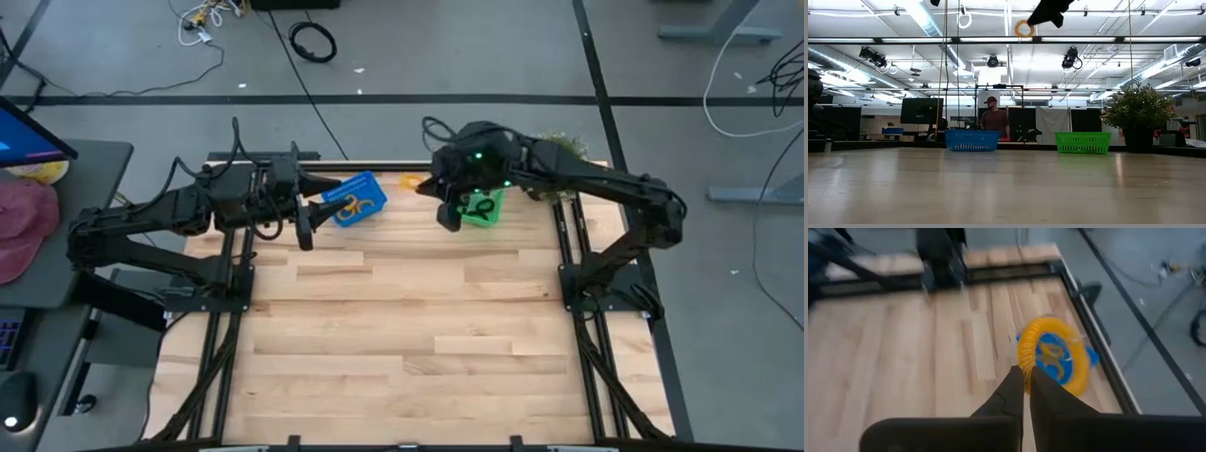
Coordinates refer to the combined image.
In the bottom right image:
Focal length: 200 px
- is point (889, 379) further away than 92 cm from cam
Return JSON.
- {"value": false}
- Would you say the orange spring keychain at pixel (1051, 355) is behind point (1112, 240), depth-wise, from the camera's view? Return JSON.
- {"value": false}
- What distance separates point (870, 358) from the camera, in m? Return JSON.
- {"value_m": 0.474}
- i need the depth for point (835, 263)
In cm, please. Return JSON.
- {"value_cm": 48.3}
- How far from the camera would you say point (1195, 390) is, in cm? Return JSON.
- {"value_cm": 136.6}
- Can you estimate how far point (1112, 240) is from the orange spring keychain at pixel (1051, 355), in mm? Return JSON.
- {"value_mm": 2500}
